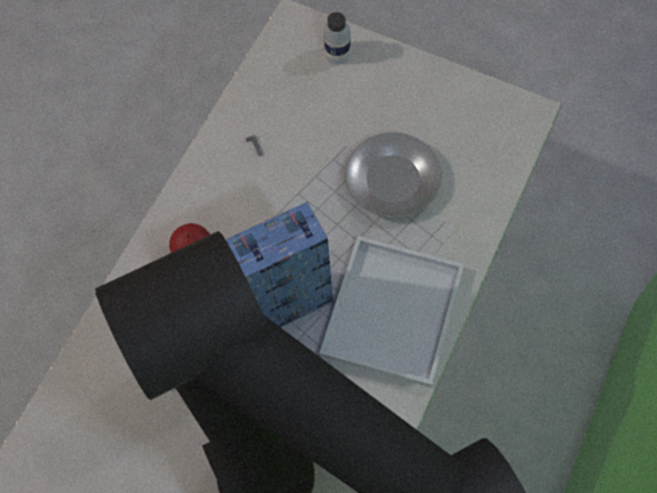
How far is the plate at (x=393, y=175) from where the picture was taken? (Unit: feet) Just the number.
4.8
How far is the bottle at (x=337, y=39) from where the picture was taken? (Unit: feet) Just the number.
5.0
How far is the tray at (x=392, y=311) from where the picture was taken? (Unit: feet) Just the number.
4.5
How far is the box at (x=286, y=264) from where the picture was taken? (Unit: feet) Just the number.
3.9
